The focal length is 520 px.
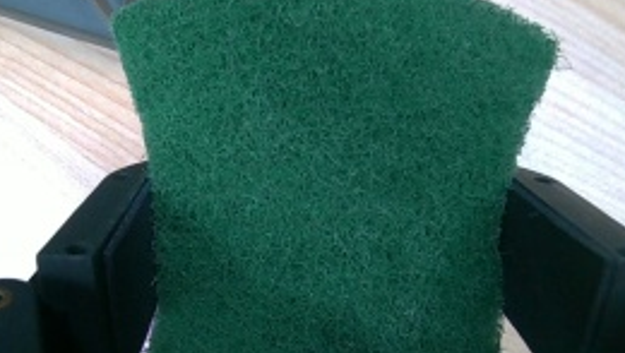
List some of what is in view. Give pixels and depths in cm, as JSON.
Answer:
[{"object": "green sponge", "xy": [330, 217], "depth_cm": 8.0}]

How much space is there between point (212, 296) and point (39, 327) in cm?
2.8

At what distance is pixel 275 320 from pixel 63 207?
5.58 inches

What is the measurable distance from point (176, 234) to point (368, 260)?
0.102ft

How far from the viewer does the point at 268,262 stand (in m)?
0.080

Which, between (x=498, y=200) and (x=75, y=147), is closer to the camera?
(x=498, y=200)

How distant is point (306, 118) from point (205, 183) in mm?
19

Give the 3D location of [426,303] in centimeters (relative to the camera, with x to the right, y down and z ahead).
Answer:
(1.8, 2.0, 8.2)

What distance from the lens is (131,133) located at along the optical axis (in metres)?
0.195

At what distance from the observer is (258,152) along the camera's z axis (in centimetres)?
8.0

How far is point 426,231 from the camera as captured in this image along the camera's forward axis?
82mm

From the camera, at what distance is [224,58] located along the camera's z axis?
0.079m

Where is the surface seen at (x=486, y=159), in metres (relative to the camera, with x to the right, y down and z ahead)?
(0.027, -0.003, 0.084)

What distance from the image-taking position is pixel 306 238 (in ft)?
0.263

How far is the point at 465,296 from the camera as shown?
85 millimetres

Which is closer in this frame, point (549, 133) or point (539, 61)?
point (539, 61)

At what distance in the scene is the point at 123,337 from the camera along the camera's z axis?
0.072 meters
